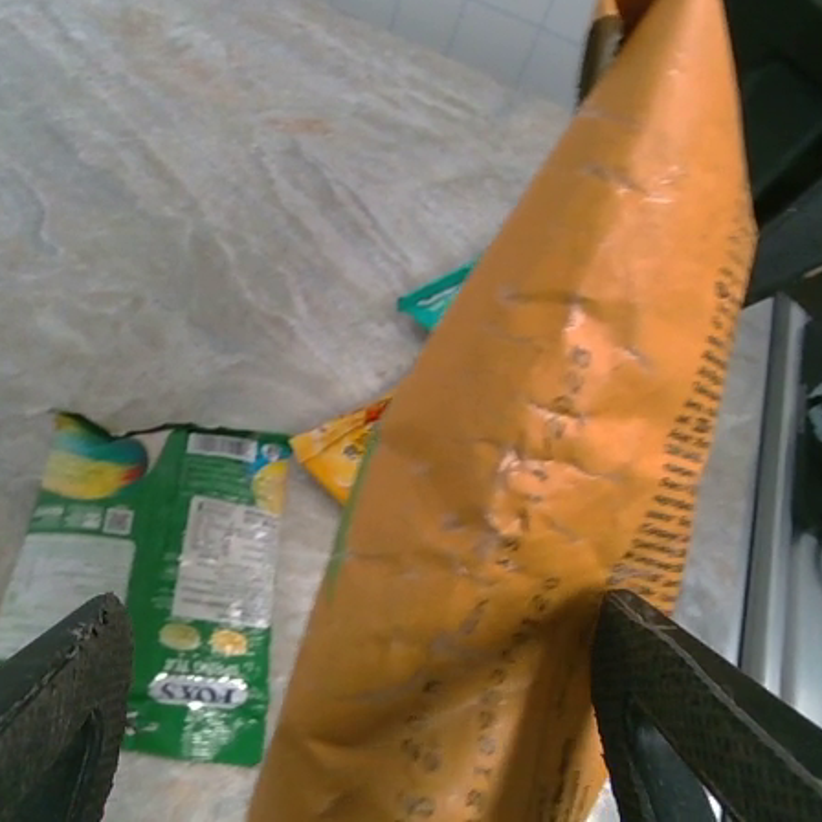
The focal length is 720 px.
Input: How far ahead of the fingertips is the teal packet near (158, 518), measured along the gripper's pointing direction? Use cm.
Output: 21.4
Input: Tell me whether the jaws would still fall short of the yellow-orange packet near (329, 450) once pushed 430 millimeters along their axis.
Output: no
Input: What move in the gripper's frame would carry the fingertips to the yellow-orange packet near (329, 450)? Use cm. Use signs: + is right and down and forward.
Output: [-1.6, 14.4, 27.1]
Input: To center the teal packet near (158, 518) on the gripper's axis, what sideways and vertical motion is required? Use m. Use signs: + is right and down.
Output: [-0.099, 0.148]
